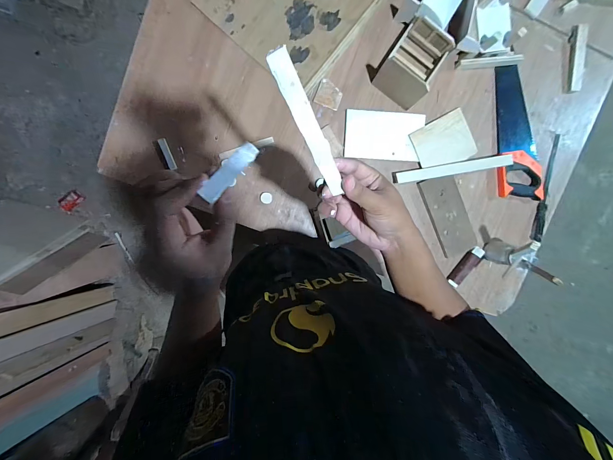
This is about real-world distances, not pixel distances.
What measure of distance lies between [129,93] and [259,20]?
0.368 metres

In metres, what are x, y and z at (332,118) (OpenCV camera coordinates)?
(0.070, -0.293, 0.690)

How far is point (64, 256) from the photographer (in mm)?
1129

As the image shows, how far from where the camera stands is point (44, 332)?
3.447ft

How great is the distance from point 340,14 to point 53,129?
144.9 cm

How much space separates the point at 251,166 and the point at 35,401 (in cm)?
138.8

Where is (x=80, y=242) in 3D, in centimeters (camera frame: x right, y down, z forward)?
(-101.4, 5.6, 118.3)

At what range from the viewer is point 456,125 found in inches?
28.11

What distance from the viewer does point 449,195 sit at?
716mm

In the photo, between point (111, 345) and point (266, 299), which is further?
point (111, 345)

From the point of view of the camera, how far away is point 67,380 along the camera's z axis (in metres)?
1.195

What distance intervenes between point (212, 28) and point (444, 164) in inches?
27.09

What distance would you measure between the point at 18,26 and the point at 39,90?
0.301m

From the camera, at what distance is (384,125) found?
693 millimetres

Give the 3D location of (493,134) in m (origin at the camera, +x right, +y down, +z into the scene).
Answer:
(0.516, -0.261, 0.722)

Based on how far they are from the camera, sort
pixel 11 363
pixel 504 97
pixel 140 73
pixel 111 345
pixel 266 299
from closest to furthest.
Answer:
pixel 266 299, pixel 140 73, pixel 504 97, pixel 11 363, pixel 111 345

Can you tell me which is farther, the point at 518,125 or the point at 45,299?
the point at 45,299

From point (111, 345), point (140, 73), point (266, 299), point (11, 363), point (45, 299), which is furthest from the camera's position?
point (111, 345)

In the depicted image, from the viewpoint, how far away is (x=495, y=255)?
0.707m

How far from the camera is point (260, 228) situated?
706 mm

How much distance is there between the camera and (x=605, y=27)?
0.695 metres

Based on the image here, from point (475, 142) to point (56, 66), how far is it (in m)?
1.775

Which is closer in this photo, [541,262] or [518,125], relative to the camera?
[518,125]
